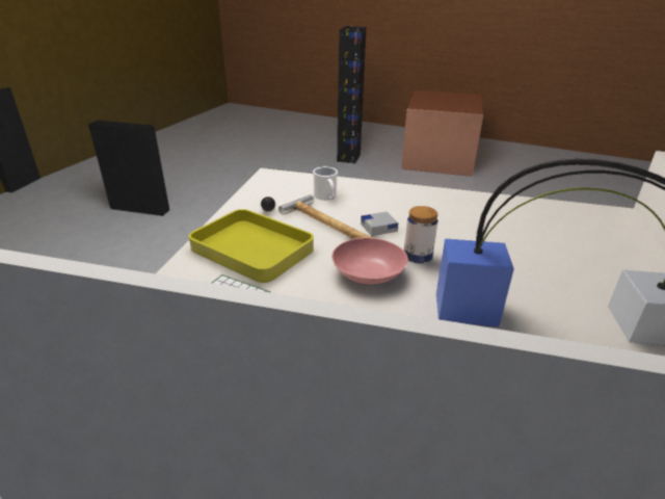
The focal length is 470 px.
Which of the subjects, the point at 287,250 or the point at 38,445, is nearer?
the point at 38,445

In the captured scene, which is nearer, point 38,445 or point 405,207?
point 38,445

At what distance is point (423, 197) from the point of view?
4.644 ft

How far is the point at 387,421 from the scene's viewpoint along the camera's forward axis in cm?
43.6

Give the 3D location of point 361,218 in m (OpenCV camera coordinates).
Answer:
(0.076, -0.081, 1.252)

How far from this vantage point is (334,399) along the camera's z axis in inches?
17.25

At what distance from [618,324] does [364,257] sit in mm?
535

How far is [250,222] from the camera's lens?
4.124ft

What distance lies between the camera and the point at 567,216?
4.323 feet

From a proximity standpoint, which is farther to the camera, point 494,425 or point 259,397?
point 259,397

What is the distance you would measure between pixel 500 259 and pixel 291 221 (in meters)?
0.590

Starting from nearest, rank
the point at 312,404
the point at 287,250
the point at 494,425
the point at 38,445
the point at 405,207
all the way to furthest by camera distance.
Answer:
the point at 494,425, the point at 312,404, the point at 38,445, the point at 287,250, the point at 405,207

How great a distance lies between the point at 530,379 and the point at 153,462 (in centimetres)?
45.1

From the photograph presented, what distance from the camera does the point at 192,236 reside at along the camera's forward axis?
44.98 inches

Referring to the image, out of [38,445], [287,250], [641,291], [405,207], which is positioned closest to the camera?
[38,445]

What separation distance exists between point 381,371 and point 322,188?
1.005 metres

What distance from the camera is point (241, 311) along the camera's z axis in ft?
1.341

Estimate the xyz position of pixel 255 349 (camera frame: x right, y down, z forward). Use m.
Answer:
(-0.070, 0.091, 0.429)

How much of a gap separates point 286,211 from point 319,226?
109 millimetres

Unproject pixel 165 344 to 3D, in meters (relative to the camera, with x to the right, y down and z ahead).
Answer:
(-0.161, 0.092, 0.455)

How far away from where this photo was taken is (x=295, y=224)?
1262 mm

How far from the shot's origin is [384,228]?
121.2 centimetres

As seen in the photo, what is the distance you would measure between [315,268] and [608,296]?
63.3 cm
